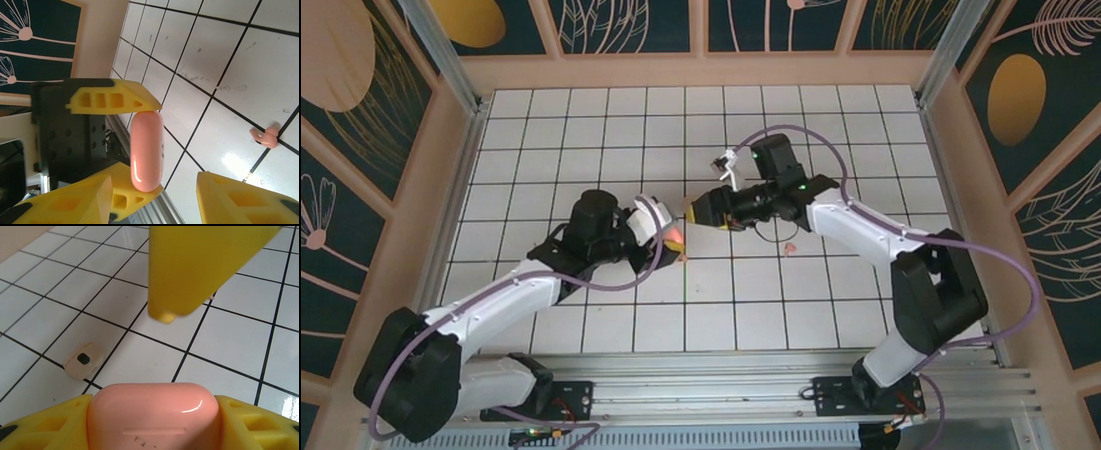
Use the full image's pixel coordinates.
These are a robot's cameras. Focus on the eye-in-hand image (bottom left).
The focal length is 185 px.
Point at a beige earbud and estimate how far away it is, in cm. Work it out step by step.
Position in the image: (83, 361)
Edge pixels: (69, 376), (99, 347)
Apparent size = sqrt((99 - 69)^2 + (376 - 347)^2) = 42 px
Actual size: about 5.5 cm
Distance = focal length * actual size / apparent size = 185 * 5.5 / 42 = 24.2 cm
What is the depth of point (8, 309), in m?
0.355
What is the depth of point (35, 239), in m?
0.502
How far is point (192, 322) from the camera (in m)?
0.295
